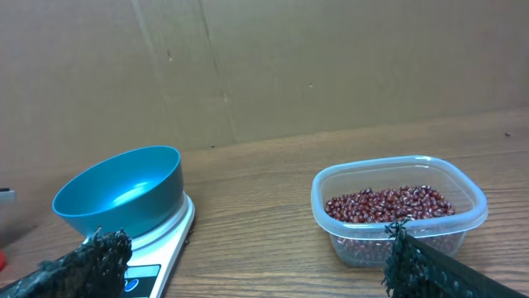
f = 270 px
How far is the scale located at (159, 245) from me, looking through this camera?
A. 10.6 cm
B. 15.7 cm
C. 23.2 cm
D. 34.4 cm
Answer:
D
Which way, and how far, should the hand shift sideways to be centered on the scale located at (159, 245)?
A. 13.4 cm to the right
B. 13.4 cm to the left
Answer:
B
Report the distance the blue bowl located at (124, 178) lies ahead of the fingertips along the gripper's heading.
A. 10.2 cm
B. 21.0 cm
C. 30.1 cm
D. 14.6 cm
Answer:
C
How far do I shift left or right to line up with the blue bowl?
A. 22.6 cm to the right
B. 22.6 cm to the left
Answer:
B
